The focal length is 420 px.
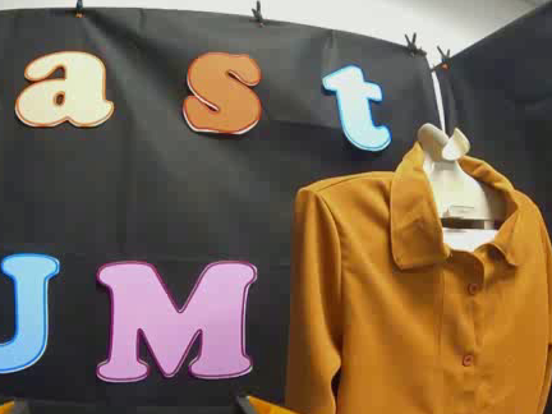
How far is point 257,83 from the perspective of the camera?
1.068 meters

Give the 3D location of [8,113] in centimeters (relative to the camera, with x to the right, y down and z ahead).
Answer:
(-59.3, -26.4, 79.6)

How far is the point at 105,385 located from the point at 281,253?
1.765ft

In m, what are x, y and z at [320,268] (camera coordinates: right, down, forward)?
(0.050, 0.074, 0.446)

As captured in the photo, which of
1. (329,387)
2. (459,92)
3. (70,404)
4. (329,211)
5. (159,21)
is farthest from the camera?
(459,92)

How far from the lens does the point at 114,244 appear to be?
2.797ft

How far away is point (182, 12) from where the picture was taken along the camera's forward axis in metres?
1.022

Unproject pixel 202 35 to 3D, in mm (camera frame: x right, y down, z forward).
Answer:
(-164, -530, 1032)

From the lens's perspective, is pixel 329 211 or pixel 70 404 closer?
pixel 329 211

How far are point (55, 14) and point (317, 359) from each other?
1.073 meters

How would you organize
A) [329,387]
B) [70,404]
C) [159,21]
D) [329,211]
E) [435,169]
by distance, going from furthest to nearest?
[159,21], [70,404], [435,169], [329,211], [329,387]

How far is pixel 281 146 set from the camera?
1.060 m

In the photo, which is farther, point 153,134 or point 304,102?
point 304,102

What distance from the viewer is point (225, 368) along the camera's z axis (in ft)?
2.940

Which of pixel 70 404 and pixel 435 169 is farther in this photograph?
pixel 70 404

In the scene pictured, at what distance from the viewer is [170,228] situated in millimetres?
907

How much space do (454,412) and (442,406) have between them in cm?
2.5

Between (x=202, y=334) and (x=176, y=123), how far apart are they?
56.5 cm

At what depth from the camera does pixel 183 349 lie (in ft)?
2.846

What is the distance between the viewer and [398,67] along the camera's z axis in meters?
1.318

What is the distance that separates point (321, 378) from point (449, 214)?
10.75 inches

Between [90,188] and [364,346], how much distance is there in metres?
0.697

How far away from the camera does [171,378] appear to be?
0.848 meters
